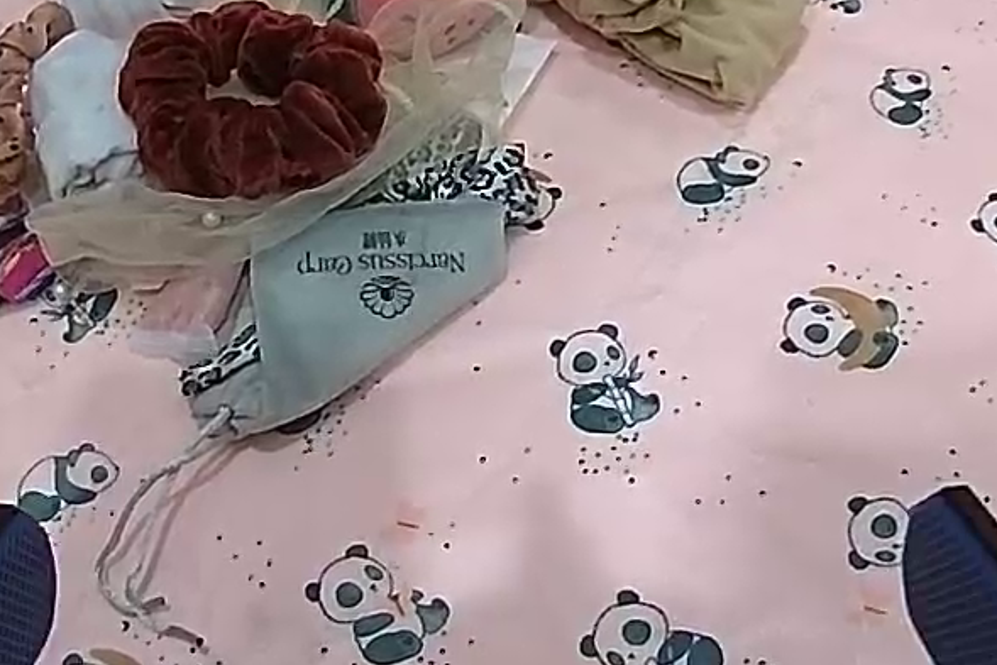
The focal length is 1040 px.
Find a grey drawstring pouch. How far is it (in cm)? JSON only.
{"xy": [359, 285], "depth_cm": 29.4}
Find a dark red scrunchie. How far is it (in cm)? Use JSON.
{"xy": [302, 117], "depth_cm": 29.7}
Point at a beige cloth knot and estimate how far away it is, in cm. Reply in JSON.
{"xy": [725, 26], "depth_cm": 34.9}
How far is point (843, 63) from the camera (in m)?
0.367
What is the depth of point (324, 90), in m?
0.312
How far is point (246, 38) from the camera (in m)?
0.321
